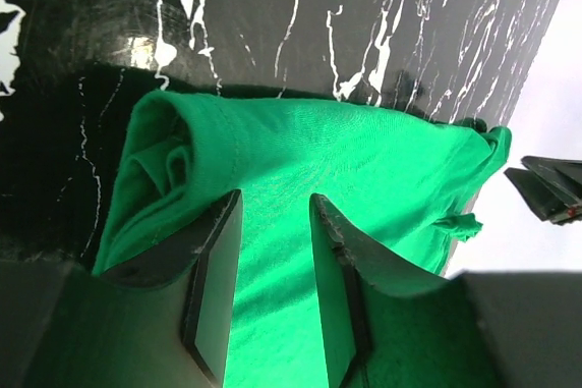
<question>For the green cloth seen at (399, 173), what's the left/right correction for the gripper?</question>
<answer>Right 9cm.</answer>
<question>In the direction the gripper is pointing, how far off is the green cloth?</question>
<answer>10cm.</answer>
